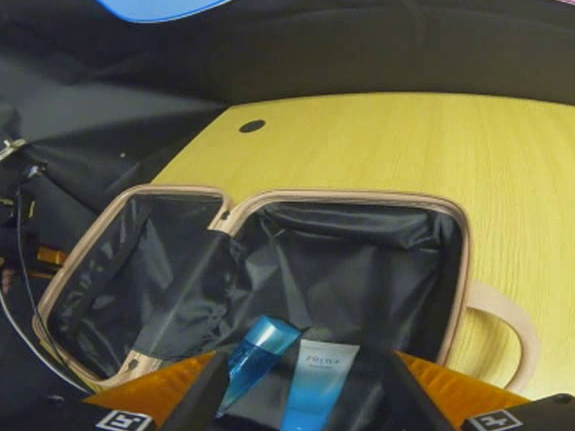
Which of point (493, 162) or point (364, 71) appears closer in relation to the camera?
point (493, 162)

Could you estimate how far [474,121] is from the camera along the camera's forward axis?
397 mm

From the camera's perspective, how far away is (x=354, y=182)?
1.400ft

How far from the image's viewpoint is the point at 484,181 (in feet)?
1.059

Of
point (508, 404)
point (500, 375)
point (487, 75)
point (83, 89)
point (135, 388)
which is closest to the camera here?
point (508, 404)

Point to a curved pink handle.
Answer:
[506,325]

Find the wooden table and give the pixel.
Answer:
[556,255]

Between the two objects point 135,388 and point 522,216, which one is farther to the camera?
point 522,216

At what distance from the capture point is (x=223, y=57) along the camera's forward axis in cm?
53.7

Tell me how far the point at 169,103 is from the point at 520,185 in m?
0.688

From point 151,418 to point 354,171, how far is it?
430 mm

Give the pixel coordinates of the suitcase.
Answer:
(346, 276)

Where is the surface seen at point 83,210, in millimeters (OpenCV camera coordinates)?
(-501, -37, 613)

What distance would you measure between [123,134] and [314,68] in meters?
0.448

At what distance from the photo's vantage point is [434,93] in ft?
1.604

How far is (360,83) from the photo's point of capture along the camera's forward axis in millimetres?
544

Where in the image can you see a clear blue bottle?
(259, 355)

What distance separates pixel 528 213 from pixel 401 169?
0.194m

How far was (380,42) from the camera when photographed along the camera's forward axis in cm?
42.3

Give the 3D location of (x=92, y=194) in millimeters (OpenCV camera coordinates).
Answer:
(-469, -79, 613)

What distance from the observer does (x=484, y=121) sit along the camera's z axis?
1.275 ft
